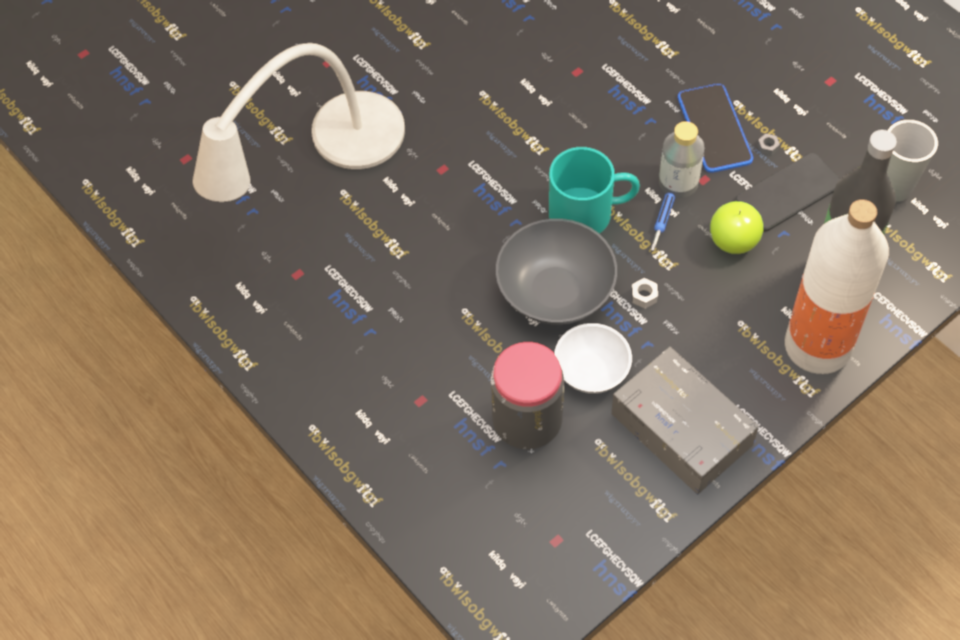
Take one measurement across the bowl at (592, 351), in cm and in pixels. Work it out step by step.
True size ≈ 9.1 cm
Opposite edges: (583, 325), (606, 390)
Size in pixels = sqrt((606 - 583)^2 + (390 - 325)^2) = 69 px
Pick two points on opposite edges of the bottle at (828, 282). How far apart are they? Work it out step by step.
True size ≈ 8.5 cm
Opposite edges: (804, 274), (872, 297)
Size in pixels = sqrt((872 - 804)^2 + (297 - 274)^2) = 72 px
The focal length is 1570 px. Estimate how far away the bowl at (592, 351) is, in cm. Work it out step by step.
Distance = focal length * true size / size in pixels = 1570 * 9.1 / 69 = 207.1 cm
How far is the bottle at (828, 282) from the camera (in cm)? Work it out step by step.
Distance = focal length * true size / size in pixels = 1570 * 8.5 / 72 = 185.3 cm
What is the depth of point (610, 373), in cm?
204.0
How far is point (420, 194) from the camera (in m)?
2.19
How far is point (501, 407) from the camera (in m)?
1.92
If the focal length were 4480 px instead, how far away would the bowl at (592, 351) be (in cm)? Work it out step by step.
Distance = focal length * true size / size in pixels = 4480 * 9.1 / 69 = 590.8 cm
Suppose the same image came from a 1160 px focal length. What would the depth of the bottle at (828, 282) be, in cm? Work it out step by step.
Distance = focal length * true size / size in pixels = 1160 * 8.5 / 72 = 136.9 cm
